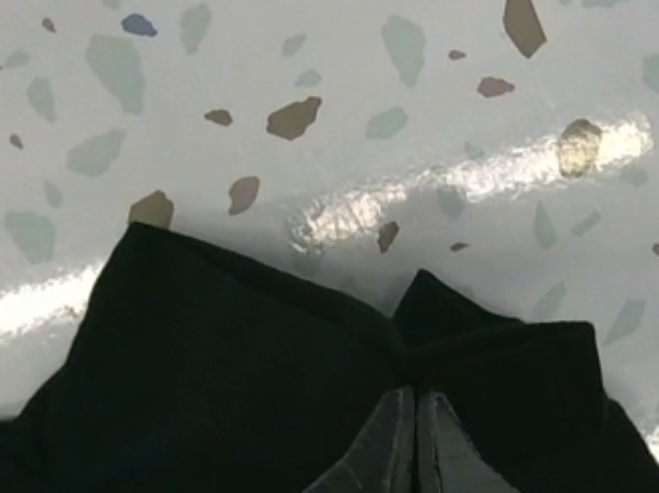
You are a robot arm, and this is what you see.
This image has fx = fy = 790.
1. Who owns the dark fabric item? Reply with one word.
Unknown
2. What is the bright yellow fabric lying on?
The fabric is black, not yellow; it's on a pale speckled surface.
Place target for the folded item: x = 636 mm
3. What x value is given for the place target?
The place target's x value is 636 mm.
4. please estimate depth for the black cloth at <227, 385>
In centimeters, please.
25.7
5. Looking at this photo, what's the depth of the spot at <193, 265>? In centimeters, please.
26.2
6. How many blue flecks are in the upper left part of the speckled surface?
There is one blue fleck there.
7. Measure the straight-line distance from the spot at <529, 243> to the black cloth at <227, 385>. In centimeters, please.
10.8
